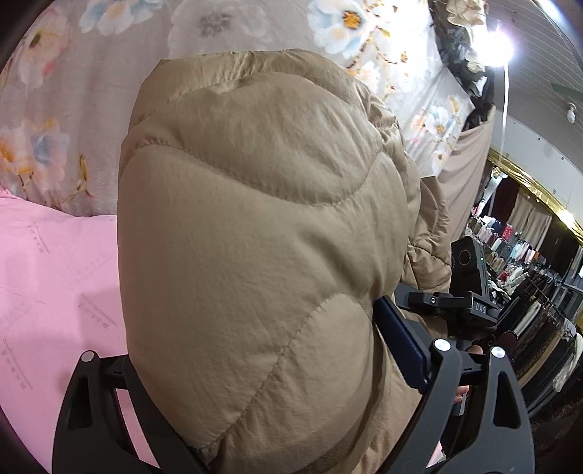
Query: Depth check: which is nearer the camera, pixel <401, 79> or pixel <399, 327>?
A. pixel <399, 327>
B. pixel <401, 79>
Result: A
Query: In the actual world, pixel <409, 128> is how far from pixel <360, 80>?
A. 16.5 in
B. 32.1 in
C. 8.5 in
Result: A
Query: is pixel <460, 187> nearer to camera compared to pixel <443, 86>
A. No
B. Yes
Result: A
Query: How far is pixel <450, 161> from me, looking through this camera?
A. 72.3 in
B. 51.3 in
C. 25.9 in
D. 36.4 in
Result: D
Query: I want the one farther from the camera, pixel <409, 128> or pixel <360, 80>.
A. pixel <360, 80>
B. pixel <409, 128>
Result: B
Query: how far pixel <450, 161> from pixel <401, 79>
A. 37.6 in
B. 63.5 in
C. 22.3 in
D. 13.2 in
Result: C
